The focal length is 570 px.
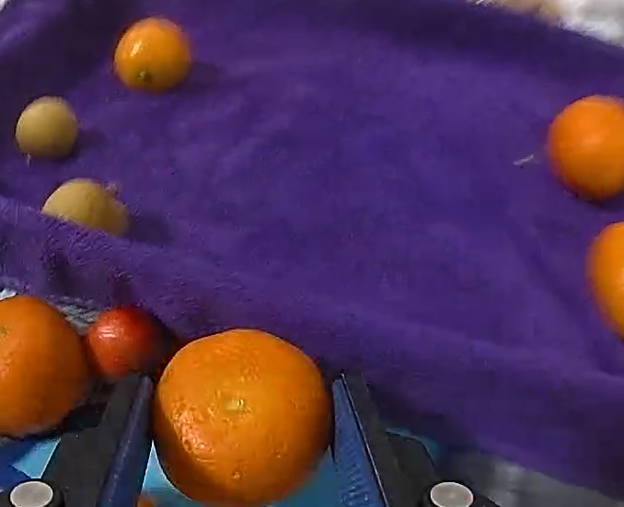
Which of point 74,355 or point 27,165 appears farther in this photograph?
point 27,165

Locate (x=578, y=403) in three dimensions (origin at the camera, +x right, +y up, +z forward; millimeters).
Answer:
(68, -37, 128)

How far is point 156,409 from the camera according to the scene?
0.349ft

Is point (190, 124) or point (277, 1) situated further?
point (277, 1)

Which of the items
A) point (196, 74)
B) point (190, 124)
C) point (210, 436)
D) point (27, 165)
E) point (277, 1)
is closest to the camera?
point (210, 436)

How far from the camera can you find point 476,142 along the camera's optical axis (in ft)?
0.76

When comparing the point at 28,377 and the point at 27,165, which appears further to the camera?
the point at 27,165

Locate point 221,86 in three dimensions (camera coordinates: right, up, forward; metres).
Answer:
(-0.040, 0.075, 0.246)

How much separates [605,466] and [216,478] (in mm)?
109

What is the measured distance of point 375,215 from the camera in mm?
202

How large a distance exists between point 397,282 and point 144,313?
0.08m

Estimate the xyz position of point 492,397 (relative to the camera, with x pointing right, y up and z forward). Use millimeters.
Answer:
(46, -36, 135)

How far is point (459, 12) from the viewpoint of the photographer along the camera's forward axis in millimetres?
262

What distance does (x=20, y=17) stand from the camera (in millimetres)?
228

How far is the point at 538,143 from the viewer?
0.772 ft

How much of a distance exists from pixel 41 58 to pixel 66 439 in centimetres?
20.5

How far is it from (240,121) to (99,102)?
0.219 feet

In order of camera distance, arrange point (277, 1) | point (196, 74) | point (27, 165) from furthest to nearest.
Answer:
point (277, 1)
point (196, 74)
point (27, 165)

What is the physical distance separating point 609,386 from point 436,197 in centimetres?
10.4

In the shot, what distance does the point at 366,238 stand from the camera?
194 millimetres

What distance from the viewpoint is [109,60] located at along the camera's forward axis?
259mm

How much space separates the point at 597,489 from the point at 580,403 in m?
0.04

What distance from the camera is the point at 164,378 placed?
0.362 ft
